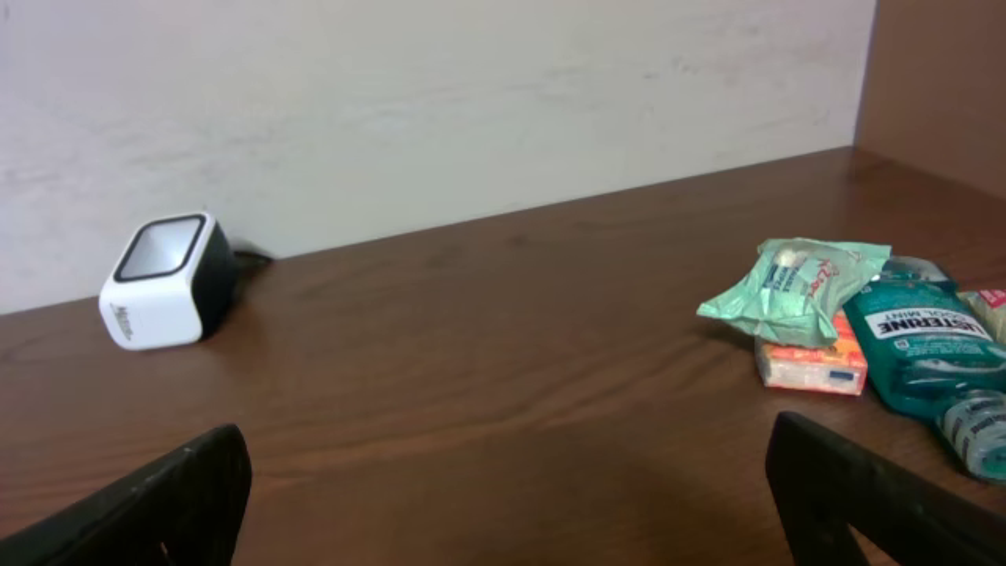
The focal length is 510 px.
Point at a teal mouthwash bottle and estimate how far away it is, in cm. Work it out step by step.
Position in the image: (934, 354)
Edge pixels: (895, 411), (989, 337)
Size in the image = √((989 - 895)² + (411 - 337)²) = 120 px
Physical size ≈ 6.6 cm
Depth = focal length · physical size / size in the image = 510 · 6.6 / 120 = 28.1 cm
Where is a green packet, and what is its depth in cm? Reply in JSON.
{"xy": [808, 274], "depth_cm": 31.5}
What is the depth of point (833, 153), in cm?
63.3
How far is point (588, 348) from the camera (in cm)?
38.5
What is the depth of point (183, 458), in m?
0.078
